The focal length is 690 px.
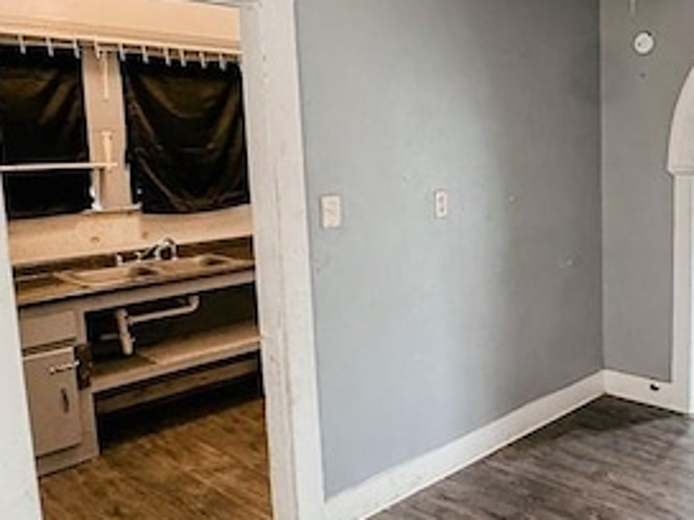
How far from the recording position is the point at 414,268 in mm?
2884

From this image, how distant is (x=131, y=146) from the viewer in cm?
430

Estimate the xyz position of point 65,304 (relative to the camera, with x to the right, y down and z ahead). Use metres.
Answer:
(-1.16, 0.18, 3.45)

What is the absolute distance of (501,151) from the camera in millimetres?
3120

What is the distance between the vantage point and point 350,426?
2.76 m

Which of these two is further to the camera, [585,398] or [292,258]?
[585,398]

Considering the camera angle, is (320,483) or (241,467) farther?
(241,467)

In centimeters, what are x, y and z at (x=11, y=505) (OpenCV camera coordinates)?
(-82, 64, 212)

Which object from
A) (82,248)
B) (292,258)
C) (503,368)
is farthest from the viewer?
(82,248)

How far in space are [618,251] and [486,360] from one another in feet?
3.44

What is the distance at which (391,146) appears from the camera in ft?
9.01

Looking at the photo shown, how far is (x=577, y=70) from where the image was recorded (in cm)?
338

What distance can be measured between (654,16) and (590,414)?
2.12 meters

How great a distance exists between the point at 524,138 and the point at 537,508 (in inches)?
65.6

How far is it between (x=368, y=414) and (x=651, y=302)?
1.68 m

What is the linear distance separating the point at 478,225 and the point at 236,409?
188 cm

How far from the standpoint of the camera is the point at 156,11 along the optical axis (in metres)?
4.31

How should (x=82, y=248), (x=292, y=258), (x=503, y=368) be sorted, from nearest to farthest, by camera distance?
(x=292, y=258) < (x=503, y=368) < (x=82, y=248)

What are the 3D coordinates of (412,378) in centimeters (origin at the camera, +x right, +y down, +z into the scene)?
(30, 50, 293)

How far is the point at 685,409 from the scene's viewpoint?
10.9 feet

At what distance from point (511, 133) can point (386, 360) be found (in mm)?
1211

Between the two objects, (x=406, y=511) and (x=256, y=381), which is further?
(x=256, y=381)

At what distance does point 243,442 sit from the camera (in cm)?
369
